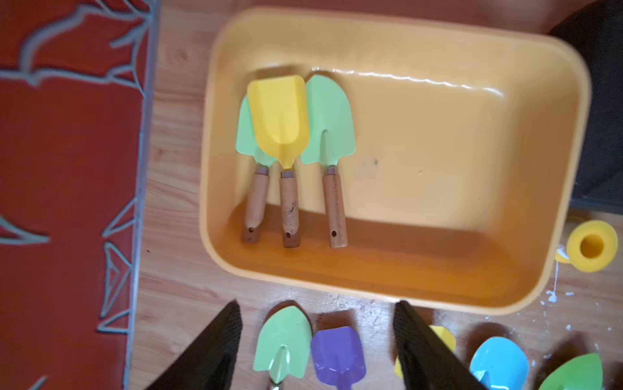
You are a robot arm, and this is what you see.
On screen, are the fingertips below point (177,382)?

no

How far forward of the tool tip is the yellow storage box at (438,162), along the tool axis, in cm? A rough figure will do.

19

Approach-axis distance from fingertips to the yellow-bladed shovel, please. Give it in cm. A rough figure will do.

20

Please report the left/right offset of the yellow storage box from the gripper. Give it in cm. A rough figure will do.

right by 15

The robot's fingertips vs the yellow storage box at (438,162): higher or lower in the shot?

lower

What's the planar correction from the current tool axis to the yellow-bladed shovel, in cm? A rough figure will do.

left by 4, up by 5

